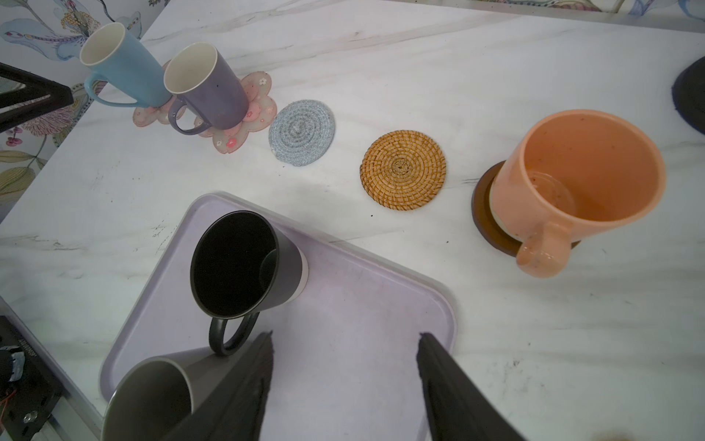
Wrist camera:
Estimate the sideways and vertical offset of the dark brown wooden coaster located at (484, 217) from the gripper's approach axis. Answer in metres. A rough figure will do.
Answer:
It's 0.15 metres right and 0.04 metres down.
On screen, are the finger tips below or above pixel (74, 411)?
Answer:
In the photo, the finger tips are above pixel (74, 411).
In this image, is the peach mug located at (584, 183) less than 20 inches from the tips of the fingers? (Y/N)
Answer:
Y
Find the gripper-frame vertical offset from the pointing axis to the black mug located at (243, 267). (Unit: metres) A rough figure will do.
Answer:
Shift 0.09 metres down.
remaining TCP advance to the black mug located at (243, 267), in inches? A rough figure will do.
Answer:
Something like 6 inches.
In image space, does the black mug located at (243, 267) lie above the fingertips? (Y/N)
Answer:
Y.
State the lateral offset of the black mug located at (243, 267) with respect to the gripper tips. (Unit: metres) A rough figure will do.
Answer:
It comes to 0.12 metres left.
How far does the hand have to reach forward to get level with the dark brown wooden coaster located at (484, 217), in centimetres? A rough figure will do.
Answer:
About 18 centimetres along the axis.
